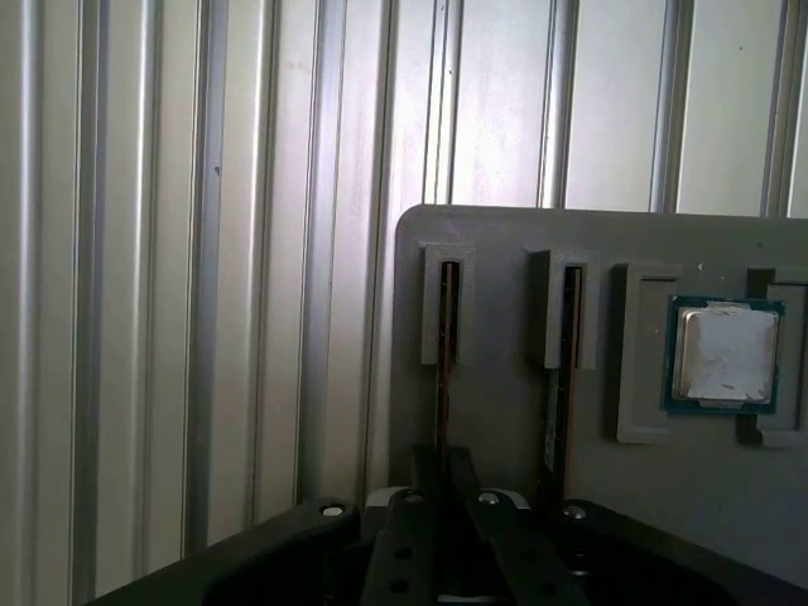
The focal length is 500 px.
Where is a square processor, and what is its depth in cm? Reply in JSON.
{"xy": [722, 340], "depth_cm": 15.5}
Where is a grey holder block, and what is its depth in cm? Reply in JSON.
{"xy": [436, 253], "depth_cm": 15.5}
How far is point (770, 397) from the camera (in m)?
0.158
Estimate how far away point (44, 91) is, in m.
0.168
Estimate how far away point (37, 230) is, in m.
0.171
